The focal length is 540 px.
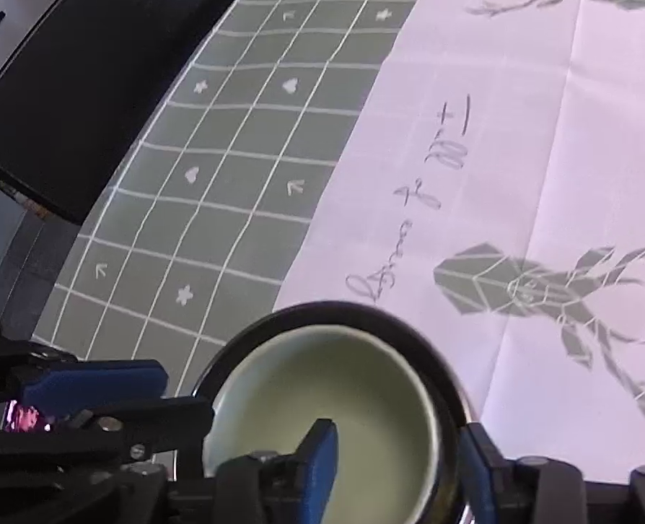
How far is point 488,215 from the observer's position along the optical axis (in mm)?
321

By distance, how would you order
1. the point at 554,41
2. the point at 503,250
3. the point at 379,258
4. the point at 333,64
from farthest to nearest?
the point at 333,64
the point at 554,41
the point at 379,258
the point at 503,250

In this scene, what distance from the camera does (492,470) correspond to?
0.098 m

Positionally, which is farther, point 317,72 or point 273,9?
point 273,9

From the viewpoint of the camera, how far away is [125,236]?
43.0 centimetres

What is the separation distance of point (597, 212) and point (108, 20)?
1.590ft

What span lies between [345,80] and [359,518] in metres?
0.339

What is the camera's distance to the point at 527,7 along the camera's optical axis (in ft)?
1.290

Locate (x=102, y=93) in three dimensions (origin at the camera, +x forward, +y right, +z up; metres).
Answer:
(0.480, -0.218, 0.165)

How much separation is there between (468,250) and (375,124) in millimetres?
128

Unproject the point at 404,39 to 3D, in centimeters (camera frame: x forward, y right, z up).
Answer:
(42.0, 6.3, 18.6)

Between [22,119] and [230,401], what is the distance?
0.374 m

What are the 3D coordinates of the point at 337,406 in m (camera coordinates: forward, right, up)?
(0.197, 0.005, -0.054)

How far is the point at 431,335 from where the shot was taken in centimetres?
29.8

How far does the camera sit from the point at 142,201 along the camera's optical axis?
440mm

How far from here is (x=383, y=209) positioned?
1.148 feet

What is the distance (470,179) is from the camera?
13.26 inches

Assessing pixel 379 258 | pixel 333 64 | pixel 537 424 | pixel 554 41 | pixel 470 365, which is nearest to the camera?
pixel 537 424

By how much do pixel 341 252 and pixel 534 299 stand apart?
125 mm

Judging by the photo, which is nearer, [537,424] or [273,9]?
[537,424]

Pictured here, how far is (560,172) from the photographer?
31.6cm

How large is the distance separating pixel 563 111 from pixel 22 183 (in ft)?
1.426

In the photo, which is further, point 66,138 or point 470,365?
point 66,138
